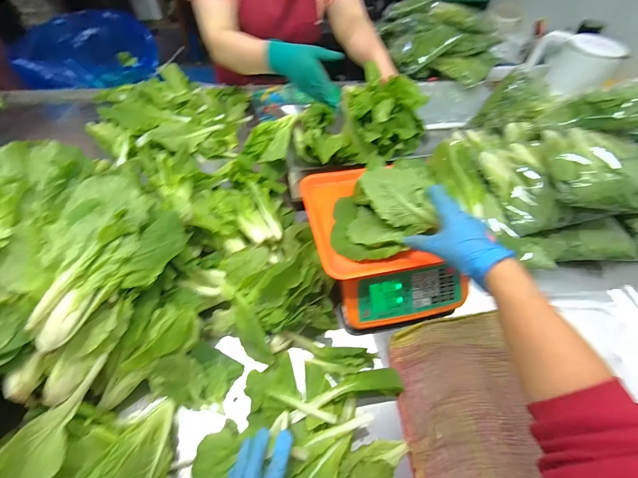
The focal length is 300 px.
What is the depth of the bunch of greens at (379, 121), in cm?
64.6
